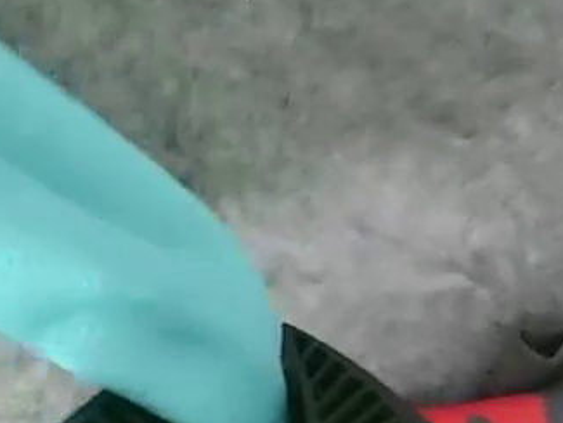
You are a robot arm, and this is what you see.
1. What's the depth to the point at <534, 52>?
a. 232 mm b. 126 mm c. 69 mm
a
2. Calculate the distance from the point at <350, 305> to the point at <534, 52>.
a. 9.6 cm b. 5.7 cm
a
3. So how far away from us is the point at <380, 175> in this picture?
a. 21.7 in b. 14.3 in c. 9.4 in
c
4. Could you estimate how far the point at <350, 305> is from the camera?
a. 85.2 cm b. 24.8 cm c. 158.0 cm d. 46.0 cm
b
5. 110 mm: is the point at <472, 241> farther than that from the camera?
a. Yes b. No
a
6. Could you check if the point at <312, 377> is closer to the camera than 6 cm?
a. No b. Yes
a
